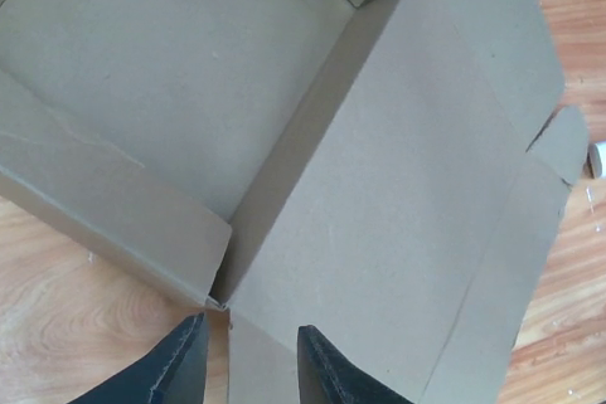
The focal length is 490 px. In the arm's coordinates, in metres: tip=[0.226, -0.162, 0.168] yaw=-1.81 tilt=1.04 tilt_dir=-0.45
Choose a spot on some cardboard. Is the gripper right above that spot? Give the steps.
Cardboard: at (372, 164)
Where the gripper would land: (164, 329)
Error right in the image ≈ 0.114 m
Error up in the image ≈ 0.103 m
Image right, in the arm's axes = (cos(yaw), sin(yaw)) = (cos(-1.81), sin(-1.81)) = (-0.237, -0.972)
Image up, in the arm's axes = (-sin(yaw), cos(yaw)) = (0.972, -0.237)
Move = error right × image right + error up × image up = 0.114 × (-0.237, -0.972) + 0.103 × (0.972, -0.237) = (0.073, -0.135) m
Goal = tip + move = (0.226, -0.162) + (0.073, -0.135) = (0.299, -0.297) m
Distance to move = √(0.073² + (-0.135)²) = 0.153 m
Lined up (within 0.02 m)? 0.153 ≥ 0.02, so no
